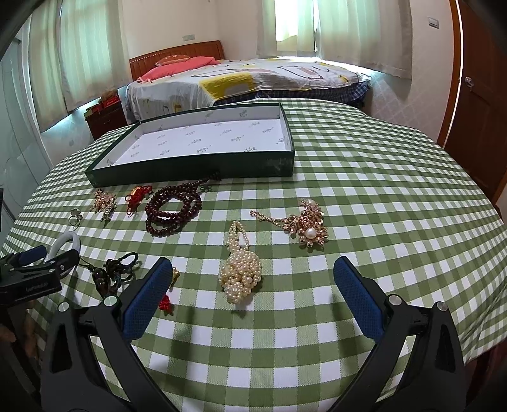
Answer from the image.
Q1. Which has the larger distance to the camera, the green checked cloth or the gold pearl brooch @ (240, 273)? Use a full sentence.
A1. Depth comparison of the green checked cloth and the gold pearl brooch @ (240, 273): the farther is the green checked cloth.

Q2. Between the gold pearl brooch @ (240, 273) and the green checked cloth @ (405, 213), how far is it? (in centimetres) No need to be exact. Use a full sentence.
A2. The distance from the green checked cloth @ (405, 213) to the gold pearl brooch @ (240, 273) is 19 cm.

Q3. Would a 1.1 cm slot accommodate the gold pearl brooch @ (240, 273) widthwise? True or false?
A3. false

